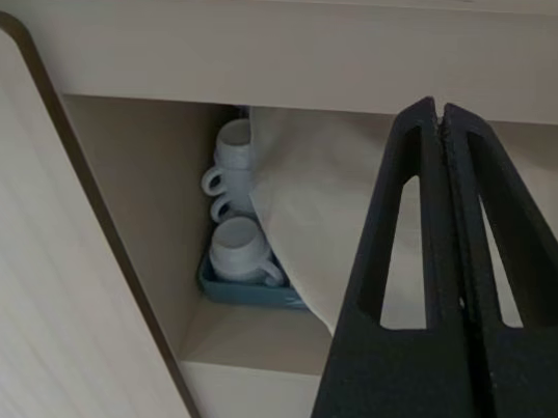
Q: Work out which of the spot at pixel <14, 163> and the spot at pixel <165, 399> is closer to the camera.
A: the spot at pixel <14, 163>
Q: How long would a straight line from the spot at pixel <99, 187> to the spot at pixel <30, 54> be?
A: 141mm
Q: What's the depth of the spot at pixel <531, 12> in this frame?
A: 376mm
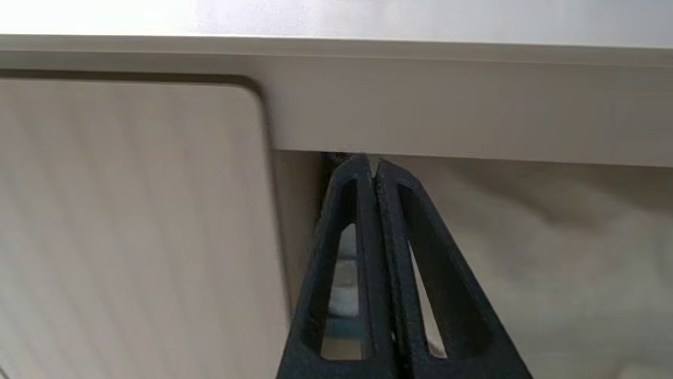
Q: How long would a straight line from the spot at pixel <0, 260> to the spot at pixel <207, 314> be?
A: 227mm
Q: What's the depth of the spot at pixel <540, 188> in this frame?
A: 740mm
